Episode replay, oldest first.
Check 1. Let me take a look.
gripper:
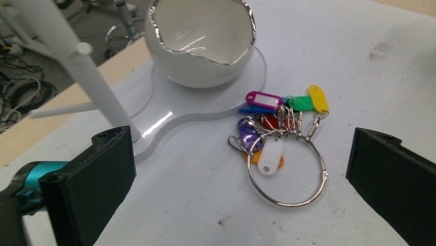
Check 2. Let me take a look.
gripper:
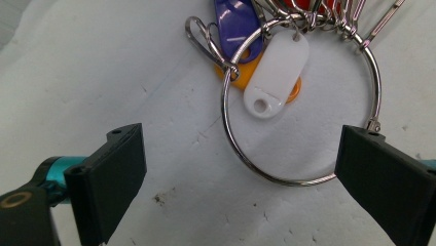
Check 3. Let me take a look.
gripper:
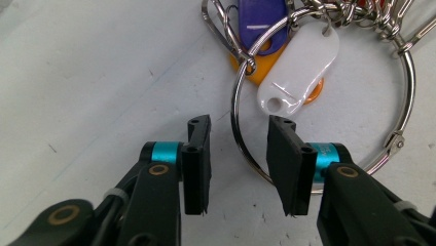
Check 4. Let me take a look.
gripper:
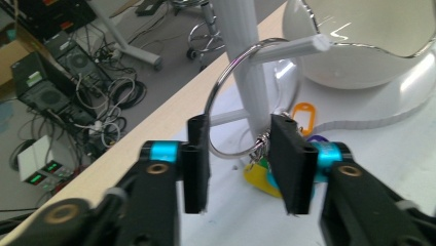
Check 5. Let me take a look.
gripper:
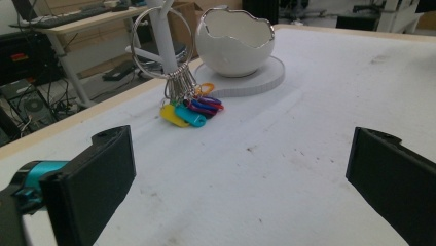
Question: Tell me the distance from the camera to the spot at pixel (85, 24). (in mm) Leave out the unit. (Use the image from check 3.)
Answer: 107

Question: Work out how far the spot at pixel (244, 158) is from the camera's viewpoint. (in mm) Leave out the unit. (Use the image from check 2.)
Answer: 118

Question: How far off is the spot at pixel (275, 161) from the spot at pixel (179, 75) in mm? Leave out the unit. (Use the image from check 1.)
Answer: 146

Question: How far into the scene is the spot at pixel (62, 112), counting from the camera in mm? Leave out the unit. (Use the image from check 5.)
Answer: 1720

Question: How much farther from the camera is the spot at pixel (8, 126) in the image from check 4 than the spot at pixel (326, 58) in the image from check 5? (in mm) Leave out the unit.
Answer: 1221

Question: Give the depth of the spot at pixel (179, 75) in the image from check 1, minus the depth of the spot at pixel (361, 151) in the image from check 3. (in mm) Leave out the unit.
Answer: 142

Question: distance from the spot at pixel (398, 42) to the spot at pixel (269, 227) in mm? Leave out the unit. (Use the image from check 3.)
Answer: 111

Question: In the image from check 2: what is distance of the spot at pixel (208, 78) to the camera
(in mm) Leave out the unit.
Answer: 120

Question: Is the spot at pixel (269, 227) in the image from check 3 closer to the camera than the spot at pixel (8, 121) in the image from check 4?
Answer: Yes.

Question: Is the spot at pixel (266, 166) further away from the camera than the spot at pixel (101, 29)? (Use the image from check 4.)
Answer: No.

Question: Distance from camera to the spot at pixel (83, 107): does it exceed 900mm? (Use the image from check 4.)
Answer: Yes.

